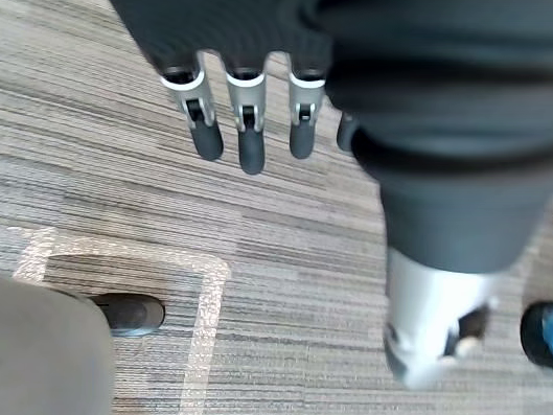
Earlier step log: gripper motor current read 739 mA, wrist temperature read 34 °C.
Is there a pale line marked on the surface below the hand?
Yes, there is
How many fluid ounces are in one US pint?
16 fluid ounces
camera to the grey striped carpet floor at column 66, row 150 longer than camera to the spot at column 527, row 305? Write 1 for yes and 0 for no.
0
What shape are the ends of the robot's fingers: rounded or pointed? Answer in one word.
Rounded
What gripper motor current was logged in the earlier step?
739 mA
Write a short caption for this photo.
Robot hand above a streaky grey surface
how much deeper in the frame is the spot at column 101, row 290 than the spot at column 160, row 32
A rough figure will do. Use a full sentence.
Measured from the camera, the spot at column 101, row 290 sits behind the spot at column 160, row 32 by 43 centimetres.
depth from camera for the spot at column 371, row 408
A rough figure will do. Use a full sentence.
The depth of the spot at column 371, row 408 is 61 centimetres.
